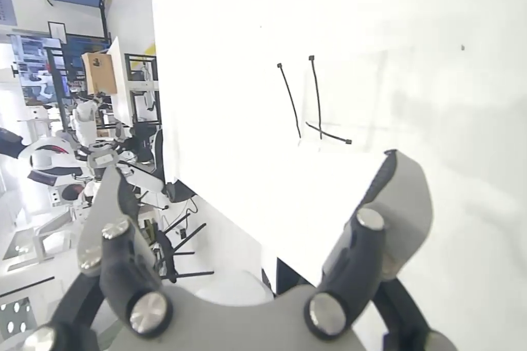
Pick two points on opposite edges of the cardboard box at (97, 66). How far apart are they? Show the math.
Real size: about 27.3 cm
Opposite edges: (95, 52), (102, 91)
Size in pixels = sqrt((102 - 95)^2 + (91 - 52)^2) = 40 px
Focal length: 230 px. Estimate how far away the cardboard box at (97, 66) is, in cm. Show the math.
Depth = focal length * real size / size in pixels = 230 * 27.3 / 40 = 157.0 cm
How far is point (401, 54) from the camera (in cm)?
20.4
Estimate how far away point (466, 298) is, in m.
0.19
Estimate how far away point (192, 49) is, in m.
0.54
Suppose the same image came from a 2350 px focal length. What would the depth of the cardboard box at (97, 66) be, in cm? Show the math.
Depth = focal length * real size / size in pixels = 2350 * 27.3 / 40 = 1603.9 cm
